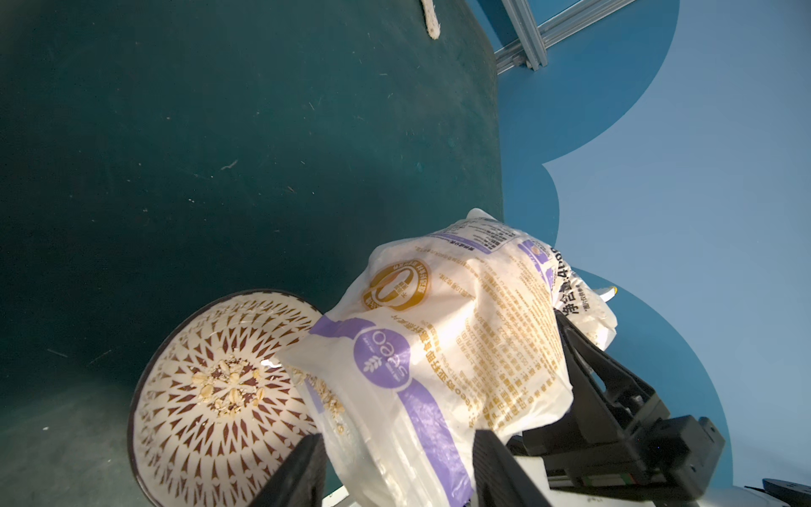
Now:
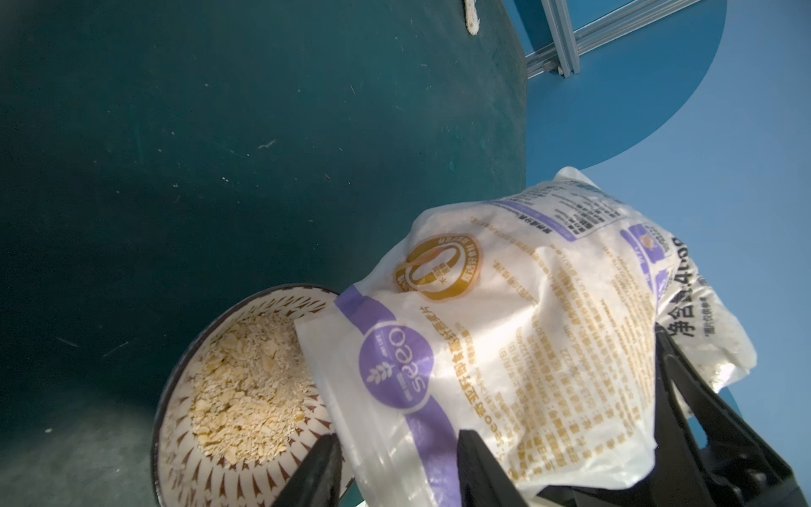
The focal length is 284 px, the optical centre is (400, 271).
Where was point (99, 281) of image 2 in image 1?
[81, 298]
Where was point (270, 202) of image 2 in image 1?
[235, 217]
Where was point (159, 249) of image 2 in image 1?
[134, 267]
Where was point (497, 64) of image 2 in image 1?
[463, 64]
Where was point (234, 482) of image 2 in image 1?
[210, 465]
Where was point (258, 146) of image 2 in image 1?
[221, 168]
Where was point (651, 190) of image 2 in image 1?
[619, 175]
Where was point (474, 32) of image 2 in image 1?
[436, 36]
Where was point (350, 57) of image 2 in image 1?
[307, 75]
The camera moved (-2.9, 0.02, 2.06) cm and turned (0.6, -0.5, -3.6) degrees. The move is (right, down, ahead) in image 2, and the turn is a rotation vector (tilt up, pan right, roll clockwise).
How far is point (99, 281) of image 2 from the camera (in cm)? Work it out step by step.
Match in image 1: (81, 298)
Lens distortion: small
With the camera's turn undone = (81, 298) rotated by (-0.6, 0.5, 3.6) degrees = (85, 281)
Disparity in x = 85 − 99 = -14 px
Pixels from centre = 85 − 400 = -315 px
Depth = (focal length × move right − pixels from centre × move ahead) / disparity = (284 × (-2.9) − (-315) × 2.06) / (-14) = (-823.6 − (-648.9)) / (-14) = -174.7 / (-14) = 12.5 cm
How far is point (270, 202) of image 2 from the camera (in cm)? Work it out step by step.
Match in image 1: (235, 217)
Lens distortion: small
With the camera's turn undone = (235, 217) rotated by (-0.6, 0.5, 3.6) degrees = (242, 210)
Disparity in x = 242 − 270 = -28 px
Pixels from centre = 242 − 400 = -158 px
Depth = (focal length × move right − pixels from centre × move ahead) / disparity = (284 × (-2.9) − (-158) × 2.06) / (-28) = (-823.6 − (-325.48)) / (-28) = -498.12 / (-28) = 17.8 cm
